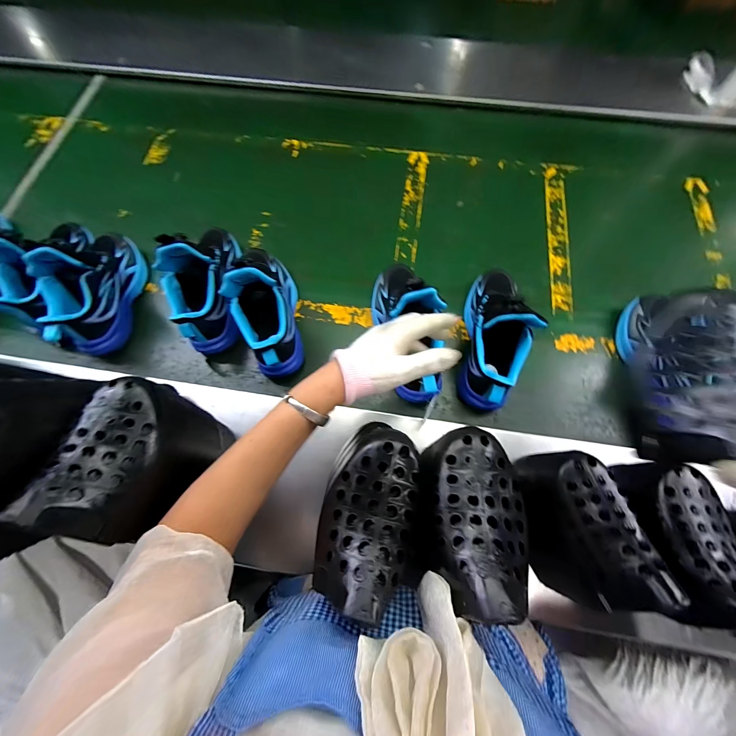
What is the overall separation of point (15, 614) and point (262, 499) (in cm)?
49.0

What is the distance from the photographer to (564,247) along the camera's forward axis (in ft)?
2.055

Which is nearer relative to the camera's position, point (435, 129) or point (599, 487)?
point (599, 487)

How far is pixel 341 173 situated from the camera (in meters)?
0.705

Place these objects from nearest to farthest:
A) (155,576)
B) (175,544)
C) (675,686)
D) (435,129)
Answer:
(155,576), (175,544), (675,686), (435,129)

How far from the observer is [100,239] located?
0.591 metres

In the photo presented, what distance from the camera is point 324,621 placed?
254 millimetres

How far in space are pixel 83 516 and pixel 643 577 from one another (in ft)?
1.659

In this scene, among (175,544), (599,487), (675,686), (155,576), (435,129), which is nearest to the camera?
(155,576)

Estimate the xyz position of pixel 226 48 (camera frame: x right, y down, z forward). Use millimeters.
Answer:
(-398, -896, 876)

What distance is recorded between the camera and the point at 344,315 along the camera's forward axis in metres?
0.579

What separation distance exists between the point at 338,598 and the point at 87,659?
0.156 meters

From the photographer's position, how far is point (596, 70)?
844 mm

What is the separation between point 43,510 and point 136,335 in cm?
42.8

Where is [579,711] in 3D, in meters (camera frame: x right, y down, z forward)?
(0.308, 0.500, 0.455)

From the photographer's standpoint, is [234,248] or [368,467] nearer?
[368,467]

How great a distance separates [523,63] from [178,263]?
1055 mm

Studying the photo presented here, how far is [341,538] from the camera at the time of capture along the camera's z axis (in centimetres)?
26.3

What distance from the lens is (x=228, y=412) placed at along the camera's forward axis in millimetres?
508

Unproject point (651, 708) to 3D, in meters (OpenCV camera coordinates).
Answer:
(0.360, 0.433, 0.397)

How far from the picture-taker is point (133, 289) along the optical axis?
1.901 feet

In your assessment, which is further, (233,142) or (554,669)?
(233,142)

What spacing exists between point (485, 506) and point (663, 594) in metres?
0.203
